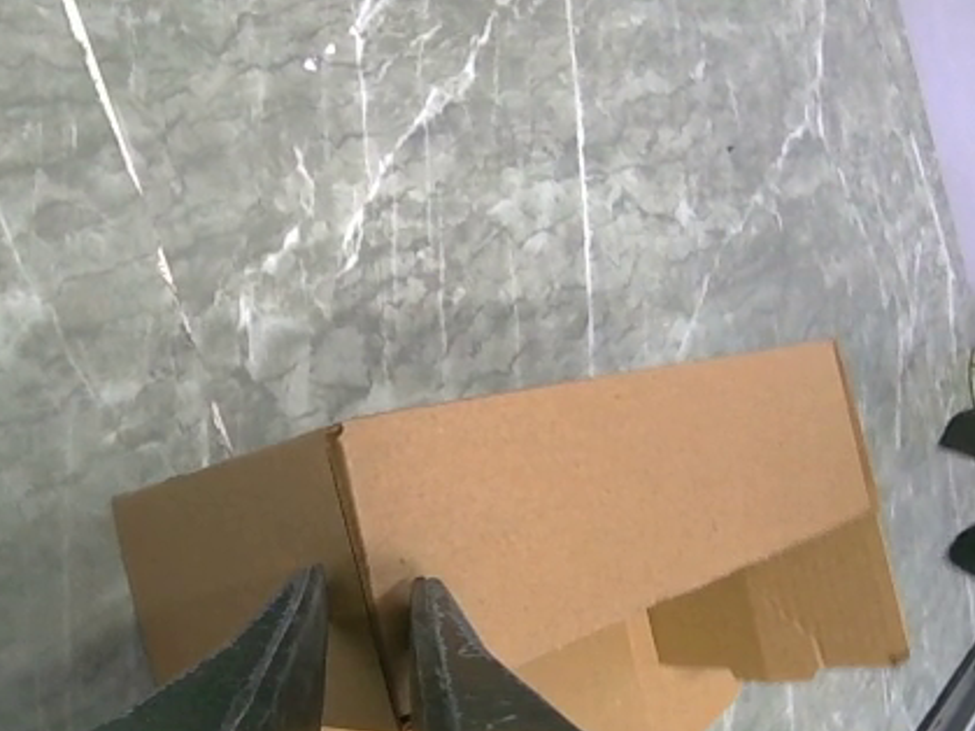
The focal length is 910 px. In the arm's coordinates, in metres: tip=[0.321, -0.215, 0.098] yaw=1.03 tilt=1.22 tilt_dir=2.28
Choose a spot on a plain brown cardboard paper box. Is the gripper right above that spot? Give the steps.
Plain brown cardboard paper box: pixel (627, 527)
Spot straight below the gripper: (367, 596)
Gap right in the picture ≈ 0.058 m
Gap up in the picture ≈ 0.018 m
Picture right, in the arm's axes = (cos(yaw), sin(yaw)) = (cos(1.03), sin(1.03)) = (0.515, 0.857)
Picture up, in the arm's axes = (-sin(yaw), cos(yaw)) = (-0.857, 0.515)
Move = gap right × picture right + gap up × picture up = 0.058 × (0.515, 0.857) + 0.018 × (-0.857, 0.515) = (0.014, 0.059) m
Goal = tip + move = (0.321, -0.215) + (0.014, 0.059) = (0.335, -0.156) m
Distance to move = √(0.014² + 0.059²) = 0.061 m
Lined up (within 0.02 m)? 0.061 ≥ 0.02, so no
